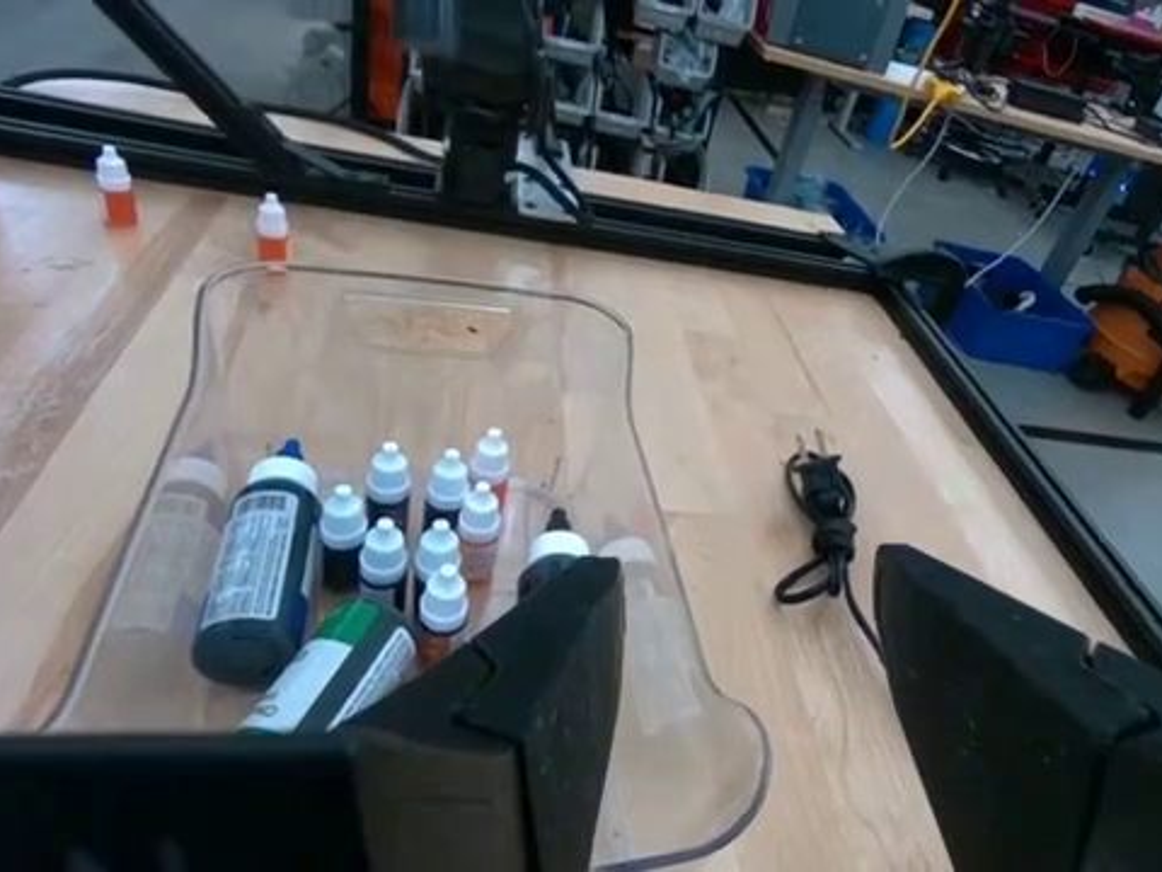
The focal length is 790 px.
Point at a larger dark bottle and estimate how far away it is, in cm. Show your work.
Position in the image: (257, 577)
Opposite edges: (216, 558), (312, 582)
Size in the image = √((312 - 216)² + (582 - 558)²) = 99 px
Real size ≈ 3.6 cm
Depth = focal length · real size / size in the image = 790 · 3.6 / 99 = 28.7 cm
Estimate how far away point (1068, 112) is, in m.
2.498
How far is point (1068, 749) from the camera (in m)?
0.063
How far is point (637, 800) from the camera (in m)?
0.283
